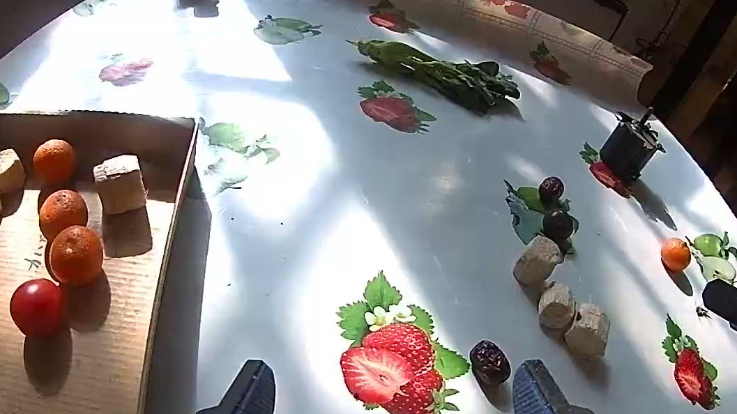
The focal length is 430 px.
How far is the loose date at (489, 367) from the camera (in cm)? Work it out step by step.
Physical size ~ 2.7 cm
Opposite edges: (472, 347), (503, 383)
Apparent size = sqrt((503 - 472)**2 + (383 - 347)**2) = 48 px
Depth = focal length * physical size / apparent size = 430 * 2.7 / 48 = 24.2 cm
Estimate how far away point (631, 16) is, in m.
1.155
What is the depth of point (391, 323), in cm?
24.7
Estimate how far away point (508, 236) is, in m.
0.326
